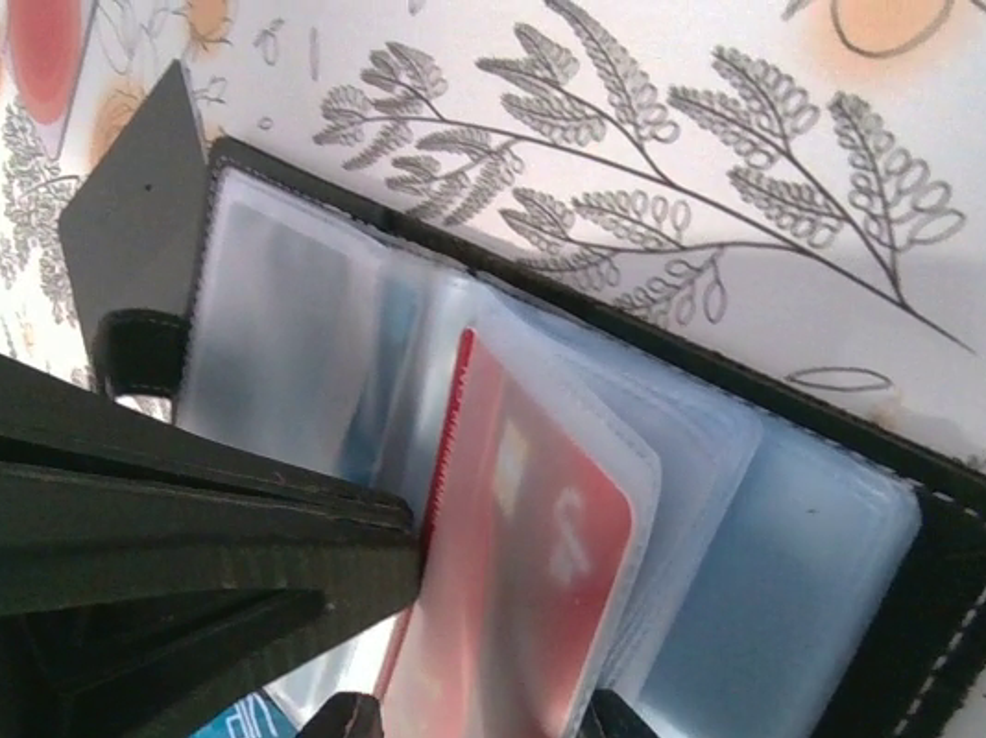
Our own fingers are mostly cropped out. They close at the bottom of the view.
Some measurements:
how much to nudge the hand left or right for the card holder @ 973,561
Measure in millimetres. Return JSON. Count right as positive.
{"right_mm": 50}
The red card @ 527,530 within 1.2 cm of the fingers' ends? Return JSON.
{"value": false}
